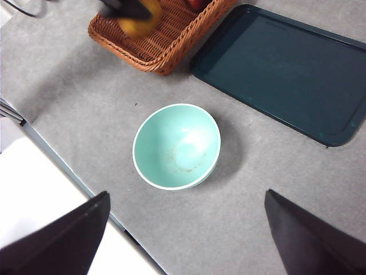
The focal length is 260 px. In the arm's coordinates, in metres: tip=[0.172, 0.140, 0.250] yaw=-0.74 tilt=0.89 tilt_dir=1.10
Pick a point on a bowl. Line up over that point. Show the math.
Bowl: pixel (178, 145)
Spot straight below the gripper: (243, 244)
Error right in the picture ≈ -0.084 m
Error up in the picture ≈ 0.138 m
Picture right, in the arm's axes = (cos(yaw), sin(yaw)) = (cos(-0.74), sin(-0.74)) = (0.738, -0.674)
Picture up, in the arm's axes = (-sin(yaw), cos(yaw)) = (0.674, 0.738)
Move = error right * picture right + error up * picture up = -0.084 * (0.738, -0.674) + 0.138 * (0.674, 0.738) = (0.031, 0.158) m
New position = tip + move = (0.172, 0.140) + (0.031, 0.158) = (0.203, 0.298) m
Length of the move = sqrt(0.031^2 + 0.158^2) = 0.161 m
Lined up before the move (within 0.02 m)? 0.161 >= 0.02, so no
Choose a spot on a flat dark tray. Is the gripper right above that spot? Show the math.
Flat dark tray: pixel (281, 68)
Spot straight below the gripper: (243, 244)
Error right in the picture ≈ 0.080 m
Error up in the picture ≈ 0.246 m
Picture right, in the arm's axes = (cos(yaw), sin(yaw)) = (cos(-0.74), sin(-0.74)) = (0.738, -0.674)
Picture up, in the arm's axes = (-sin(yaw), cos(yaw)) = (0.674, 0.738)
Move = error right * picture right + error up * picture up = 0.080 * (0.738, -0.674) + 0.246 * (0.674, 0.738) = (0.225, 0.128) m
New position = tip + move = (0.172, 0.140) + (0.225, 0.128) = (0.397, 0.268) m
Length of the move = sqrt(0.225^2 + 0.128^2) = 0.259 m
Lined up (within 0.02 m)? 0.259 >= 0.02, so no
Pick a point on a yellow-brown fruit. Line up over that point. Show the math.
Yellow-brown fruit: pixel (137, 23)
Spot straight below the gripper: (243, 244)
Error right in the picture ≈ -0.137 m
Error up in the picture ≈ 0.338 m
Picture right, in the arm's axes = (cos(yaw), sin(yaw)) = (cos(-0.74), sin(-0.74)) = (0.738, -0.674)
Picture up, in the arm's axes = (-sin(yaw), cos(yaw)) = (0.674, 0.738)
Move = error right * picture right + error up * picture up = -0.137 * (0.738, -0.674) + 0.338 * (0.674, 0.738) = (0.127, 0.342) m
New position = tip + move = (0.172, 0.140) + (0.127, 0.342) = (0.299, 0.482) m
Length of the move = sqrt(0.127^2 + 0.342^2) = 0.365 m
Lined up before the move (within 0.02 m)? 0.365 >= 0.02, so no
